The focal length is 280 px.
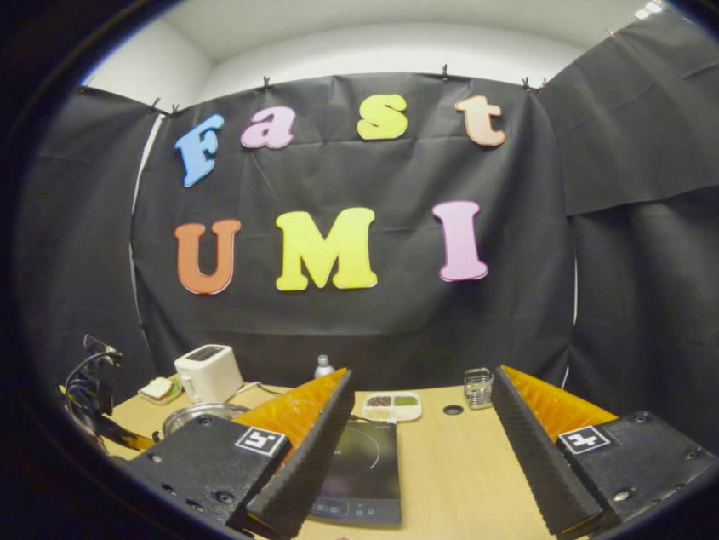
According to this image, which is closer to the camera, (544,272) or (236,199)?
(544,272)

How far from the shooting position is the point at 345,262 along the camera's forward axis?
952 mm

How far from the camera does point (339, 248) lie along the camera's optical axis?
95.9cm

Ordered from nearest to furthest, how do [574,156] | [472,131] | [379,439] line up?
1. [379,439]
2. [574,156]
3. [472,131]

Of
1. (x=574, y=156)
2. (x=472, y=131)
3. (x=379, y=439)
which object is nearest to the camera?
(x=379, y=439)

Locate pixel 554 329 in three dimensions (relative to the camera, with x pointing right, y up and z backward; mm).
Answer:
(689, -252, -777)

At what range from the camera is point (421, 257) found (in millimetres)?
900

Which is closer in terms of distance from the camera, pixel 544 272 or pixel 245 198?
pixel 544 272

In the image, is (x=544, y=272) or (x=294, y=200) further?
(x=294, y=200)

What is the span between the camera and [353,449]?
1.493 feet

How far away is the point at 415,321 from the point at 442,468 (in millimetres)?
565

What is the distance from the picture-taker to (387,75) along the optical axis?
37.89 inches

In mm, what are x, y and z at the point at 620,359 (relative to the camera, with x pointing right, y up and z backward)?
(768, -328, -492)

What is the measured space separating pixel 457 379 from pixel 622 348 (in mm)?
595

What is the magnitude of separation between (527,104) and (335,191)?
0.977 meters

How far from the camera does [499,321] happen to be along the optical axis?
0.842 metres

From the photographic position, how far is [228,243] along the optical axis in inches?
37.82

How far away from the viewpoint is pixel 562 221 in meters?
0.779

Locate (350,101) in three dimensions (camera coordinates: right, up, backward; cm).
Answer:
(-8.4, 82.1, -97.8)

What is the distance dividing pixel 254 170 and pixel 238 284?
1.624 feet

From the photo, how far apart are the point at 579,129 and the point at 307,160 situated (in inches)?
42.03

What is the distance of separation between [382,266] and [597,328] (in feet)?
2.605

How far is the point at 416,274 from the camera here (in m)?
0.899
